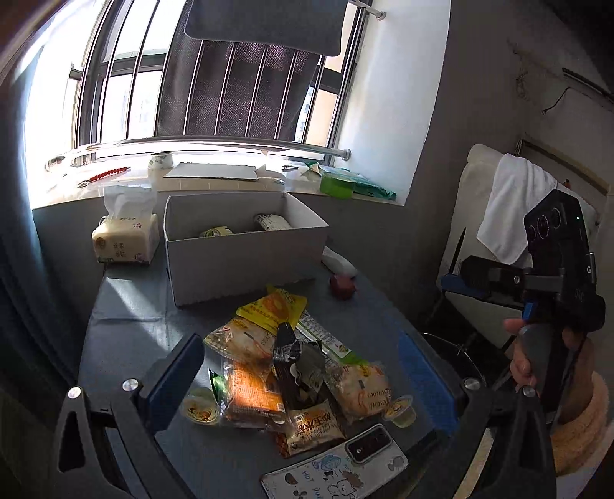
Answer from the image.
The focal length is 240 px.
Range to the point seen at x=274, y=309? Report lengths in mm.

About 335 millimetres

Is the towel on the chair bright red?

No, the towel on the chair is white.

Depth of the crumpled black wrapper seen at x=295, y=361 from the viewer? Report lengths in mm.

About 225 millimetres

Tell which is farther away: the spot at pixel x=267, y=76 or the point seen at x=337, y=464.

The spot at pixel x=267, y=76

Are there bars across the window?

Yes, there are metal bars across the window.

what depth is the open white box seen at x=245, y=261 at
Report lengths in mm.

About 371 millimetres

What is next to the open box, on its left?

A pack of tissues

